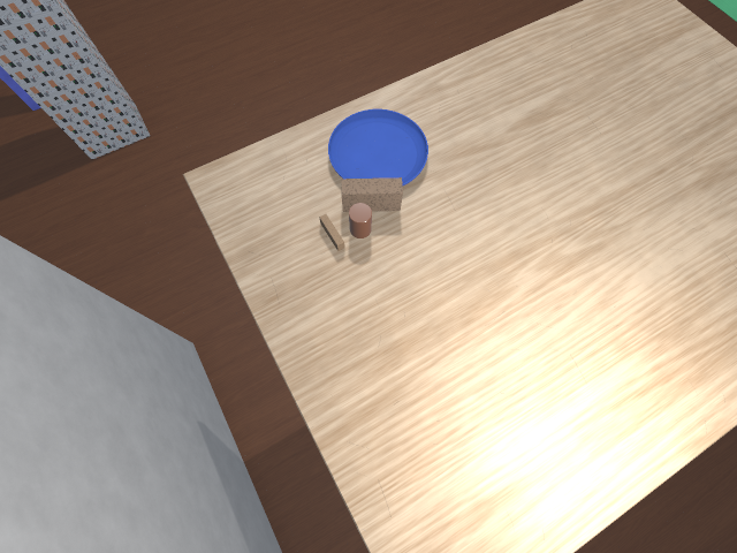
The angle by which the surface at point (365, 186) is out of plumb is 90 degrees.
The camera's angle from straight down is 22 degrees.
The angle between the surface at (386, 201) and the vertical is 0 degrees.
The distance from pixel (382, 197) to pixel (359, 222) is 7 cm.
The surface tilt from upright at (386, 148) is 90 degrees.
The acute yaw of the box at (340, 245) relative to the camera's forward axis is 32 degrees.
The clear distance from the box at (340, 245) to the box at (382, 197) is 3 cm.
